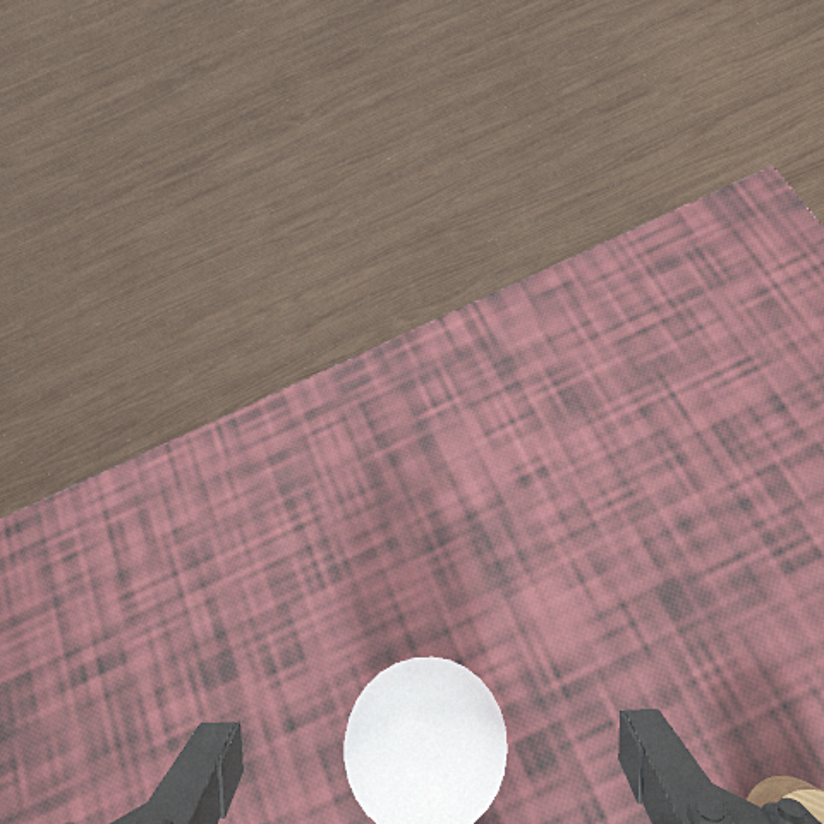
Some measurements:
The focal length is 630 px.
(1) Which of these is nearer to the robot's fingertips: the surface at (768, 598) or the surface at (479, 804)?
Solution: the surface at (479, 804)
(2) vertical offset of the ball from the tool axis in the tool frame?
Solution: 1.3 inches down
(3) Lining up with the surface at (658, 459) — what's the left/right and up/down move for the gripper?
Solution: 3.9 inches right / 1.4 inches up
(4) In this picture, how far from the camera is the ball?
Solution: 7.8 inches
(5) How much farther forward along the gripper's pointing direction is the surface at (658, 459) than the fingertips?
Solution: 5.1 inches
